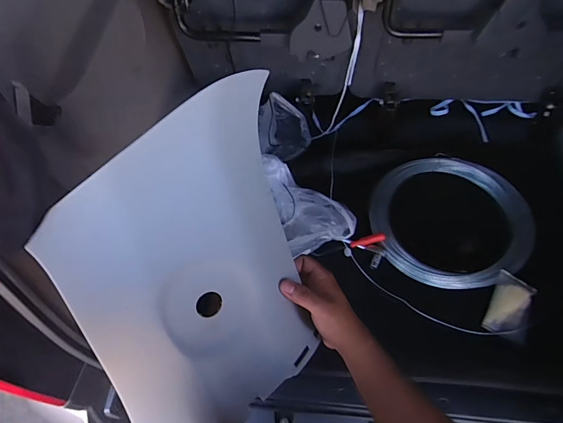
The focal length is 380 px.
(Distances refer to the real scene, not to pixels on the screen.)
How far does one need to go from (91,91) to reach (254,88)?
54.2 centimetres

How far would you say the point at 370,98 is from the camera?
1269 mm

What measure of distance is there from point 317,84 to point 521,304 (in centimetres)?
86.0

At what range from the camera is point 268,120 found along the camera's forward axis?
1.066m

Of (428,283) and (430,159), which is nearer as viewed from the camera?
(428,283)

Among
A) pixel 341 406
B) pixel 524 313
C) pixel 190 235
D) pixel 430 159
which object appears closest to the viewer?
pixel 190 235

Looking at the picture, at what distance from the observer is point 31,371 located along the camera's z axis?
2.591ft

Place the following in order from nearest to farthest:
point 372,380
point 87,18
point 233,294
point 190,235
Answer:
1. point 190,235
2. point 233,294
3. point 372,380
4. point 87,18

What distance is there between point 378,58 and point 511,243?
2.064 feet

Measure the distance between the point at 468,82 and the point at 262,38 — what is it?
0.651m

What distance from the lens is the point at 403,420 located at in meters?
0.449

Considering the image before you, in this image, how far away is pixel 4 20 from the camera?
550mm

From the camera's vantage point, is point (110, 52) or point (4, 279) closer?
point (4, 279)

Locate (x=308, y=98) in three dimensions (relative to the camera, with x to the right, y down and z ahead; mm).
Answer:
(85, -357, 1243)

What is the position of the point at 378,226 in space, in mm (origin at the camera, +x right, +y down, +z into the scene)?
(270, 44, 1060)

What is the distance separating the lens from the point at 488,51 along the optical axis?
3.087 feet

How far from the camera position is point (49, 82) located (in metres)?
0.639

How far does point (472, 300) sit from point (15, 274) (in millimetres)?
961

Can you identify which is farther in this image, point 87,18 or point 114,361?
point 87,18

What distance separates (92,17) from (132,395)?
0.733 m

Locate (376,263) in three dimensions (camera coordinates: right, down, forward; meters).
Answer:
(0.253, 0.140, 1.004)

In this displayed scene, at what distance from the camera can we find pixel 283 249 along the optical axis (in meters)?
0.460

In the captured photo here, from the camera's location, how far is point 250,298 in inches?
16.57
